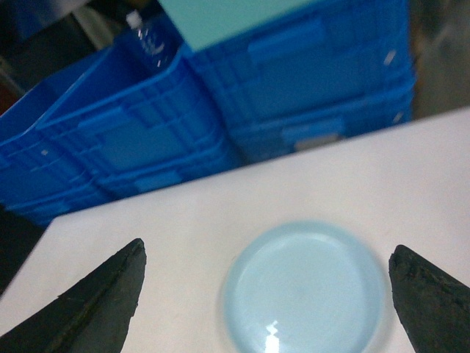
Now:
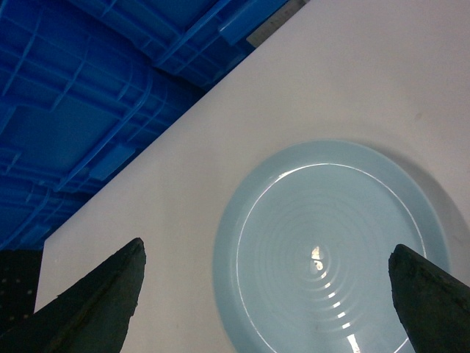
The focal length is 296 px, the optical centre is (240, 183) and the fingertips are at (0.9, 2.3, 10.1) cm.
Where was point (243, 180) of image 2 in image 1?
[265, 231]
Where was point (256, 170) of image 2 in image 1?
[277, 228]
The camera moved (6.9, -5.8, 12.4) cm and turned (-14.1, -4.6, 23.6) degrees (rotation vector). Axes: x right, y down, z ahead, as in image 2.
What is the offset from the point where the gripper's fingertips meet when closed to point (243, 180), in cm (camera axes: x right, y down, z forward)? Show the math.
Same point in image 1: (265, 231)
Lens distortion: small
Corrected for the turn = (265, 231) rotated by (14.1, 4.6, -23.6) degrees = (291, 141)
Disparity in x = 291 - 243 = 48 px
Pixels from centre = 291 - 240 = 51 px
Depth = (focal length * move right - pixels from centre * move ahead) / disparity = (296 * 6.9 - 51 * 12.4) / 48 = (2042.4 - 632.4) / 48 = 1410 / 48 = 29.4 cm
Right of the camera = (x - centre x) * depth / focal length = (243 - 240) * 29.4 / 296 = 0.3 cm
Down from the camera = (y - centre y) * depth / focal length = (180 - 183) * 29.4 / 296 = -0.3 cm
Offset = (right, down, depth) - fingertips = (0.3, -0.3, 29.4) - (0.9, 2.3, 10.1) = (-0.6, -2.6, 19.3) cm
Between the fingers? no
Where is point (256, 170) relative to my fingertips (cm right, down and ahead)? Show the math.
Same point in image 1: (277, 228)
Lens distortion: small
Corrected for the turn = (277, 228) rotated by (14.1, 4.6, -23.6) degrees = (301, 133)
Disparity in x = 301 - 256 = 45 px
Pixels from centre = 301 - 240 = 61 px
Depth = (focal length * move right - pixels from centre * move ahead) / disparity = (296 * 6.9 - 61 * 12.4) / 45 = (2042.4 - 756.4) / 45 = 1286 / 45 = 28.6 cm
Right of the camera = (x - centre x) * depth / focal length = (256 - 240) * 28.6 / 296 = 1.5 cm
Down from the camera = (y - centre y) * depth / focal length = (170 - 183) * 28.6 / 296 = -1.3 cm
Offset = (right, down, depth) - fingertips = (1.5, -1.3, 28.6) - (0.9, 2.3, 10.1) = (0.6, -3.6, 18.5) cm
Between the fingers? no
